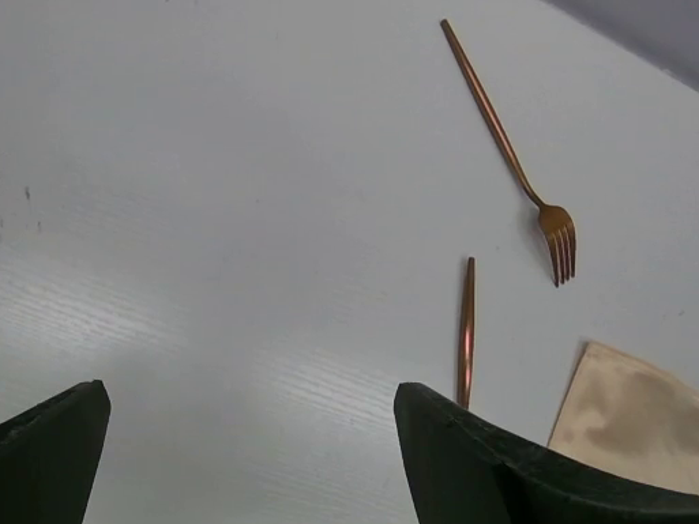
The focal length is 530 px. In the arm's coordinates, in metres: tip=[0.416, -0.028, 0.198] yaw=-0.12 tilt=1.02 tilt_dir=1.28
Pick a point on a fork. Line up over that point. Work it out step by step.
Fork: at (556, 223)
Spot straight below the gripper: (181, 392)
Offset right in the picture ≈ 0.267 m
Offset up in the picture ≈ 0.122 m
Picture right, in the arm's axes = (cos(yaw), sin(yaw)) = (cos(-0.12), sin(-0.12)) = (0.993, -0.120)
Picture up, in the arm's axes = (-sin(yaw), cos(yaw)) = (0.120, 0.993)
Move = offset right * picture right + offset up * picture up = 0.267 * (0.993, -0.120) + 0.122 * (0.120, 0.993) = (0.280, 0.089) m
Target = tip + move = (0.416, -0.028) + (0.280, 0.089) = (0.696, 0.061) m
Length of the move = sqrt(0.280^2 + 0.089^2) = 0.294 m
Lined up before moving (within 0.02 m)? 0.294 >= 0.02, so no
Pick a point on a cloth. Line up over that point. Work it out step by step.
Cloth: at (628, 422)
Spot straight below the gripper: (181, 392)
Offset right in the picture ≈ 0.350 m
Offset up in the picture ≈ -0.025 m
Picture right, in the arm's axes = (cos(yaw), sin(yaw)) = (cos(-0.12), sin(-0.12)) = (0.993, -0.120)
Picture up, in the arm's axes = (-sin(yaw), cos(yaw)) = (0.120, 0.993)
Move = offset right * picture right + offset up * picture up = 0.350 * (0.993, -0.120) + (-0.025) * (0.120, 0.993) = (0.345, -0.067) m
Target = tip + move = (0.416, -0.028) + (0.345, -0.067) = (0.761, -0.095) m
Length of the move = sqrt(0.345^2 + (-0.067)^2) = 0.351 m
Lined up before moving (within 0.02 m)? 0.351 >= 0.02, so no
